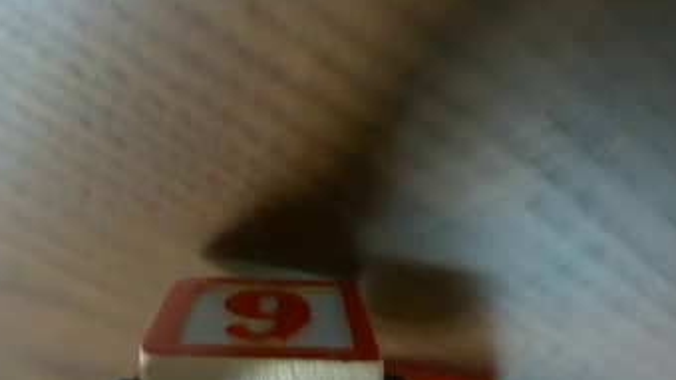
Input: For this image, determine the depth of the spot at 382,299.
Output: 4.3 inches
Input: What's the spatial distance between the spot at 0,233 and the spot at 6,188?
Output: 0.6 inches
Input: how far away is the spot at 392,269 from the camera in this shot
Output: 4.0 inches
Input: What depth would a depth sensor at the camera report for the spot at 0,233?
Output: 4.2 inches
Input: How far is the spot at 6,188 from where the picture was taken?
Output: 3.7 inches
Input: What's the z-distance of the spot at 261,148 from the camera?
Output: 3.2 inches
